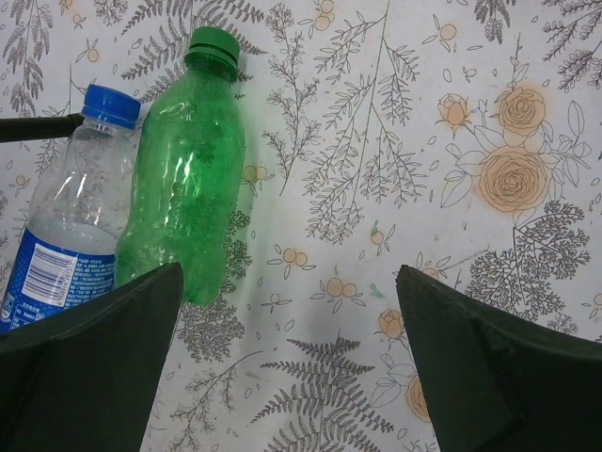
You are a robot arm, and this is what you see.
What width must the gripper clear to close on the blue cap at column 109, row 105?
2.0 centimetres
How much distance separates the camera from the blue cap at column 109, row 105?
a. 95.4 centimetres
b. 57.8 centimetres
c. 35.0 centimetres
d. 21.2 centimetres
d.
From the blue cap at column 109, row 105, how far is the green cap at column 213, row 41?
a. 4.3 centimetres
b. 7.1 centimetres
b.
depth of the green cap at column 213, row 41
a. 21.3 centimetres
b. 9.9 centimetres
c. 2.1 centimetres
d. 4.6 centimetres
a.
i need the depth for the bottle at column 191, row 153
a. 19.5 centimetres
b. 39.6 centimetres
a.
